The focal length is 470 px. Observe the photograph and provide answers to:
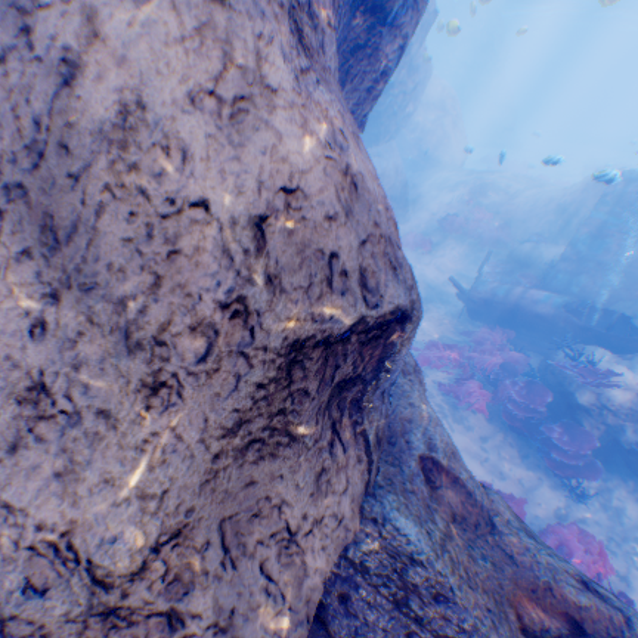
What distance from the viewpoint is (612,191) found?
1742 cm

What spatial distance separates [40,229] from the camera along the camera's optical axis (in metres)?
2.73

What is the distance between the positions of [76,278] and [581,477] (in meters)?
11.7

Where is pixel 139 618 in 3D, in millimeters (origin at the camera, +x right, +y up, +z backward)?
(-1178, -1962, -2827)

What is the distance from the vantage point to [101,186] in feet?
8.97

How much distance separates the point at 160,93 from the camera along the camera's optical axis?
279 centimetres

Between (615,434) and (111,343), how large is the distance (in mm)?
12048

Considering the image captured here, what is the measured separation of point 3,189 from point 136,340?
1102mm

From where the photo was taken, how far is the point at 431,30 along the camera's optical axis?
54.1 metres

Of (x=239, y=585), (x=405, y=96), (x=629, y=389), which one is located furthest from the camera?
(x=405, y=96)

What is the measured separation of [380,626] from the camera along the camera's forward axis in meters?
3.21

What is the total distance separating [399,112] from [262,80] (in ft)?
69.8

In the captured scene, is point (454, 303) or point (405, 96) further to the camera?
point (405, 96)

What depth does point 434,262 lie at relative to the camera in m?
21.2

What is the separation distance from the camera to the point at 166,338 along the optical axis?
9.32 feet

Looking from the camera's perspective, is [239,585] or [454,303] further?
[454,303]

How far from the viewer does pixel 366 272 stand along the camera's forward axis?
3506 millimetres

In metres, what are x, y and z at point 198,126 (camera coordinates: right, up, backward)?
(-0.70, 1.08, -2.84)

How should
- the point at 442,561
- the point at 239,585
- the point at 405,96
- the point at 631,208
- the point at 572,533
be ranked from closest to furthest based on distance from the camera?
the point at 239,585 → the point at 442,561 → the point at 572,533 → the point at 631,208 → the point at 405,96

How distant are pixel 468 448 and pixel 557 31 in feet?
314

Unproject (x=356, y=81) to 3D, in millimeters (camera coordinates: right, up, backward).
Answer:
(511, 3285, -7205)

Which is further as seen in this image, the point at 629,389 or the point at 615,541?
the point at 629,389

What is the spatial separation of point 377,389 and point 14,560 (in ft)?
9.23
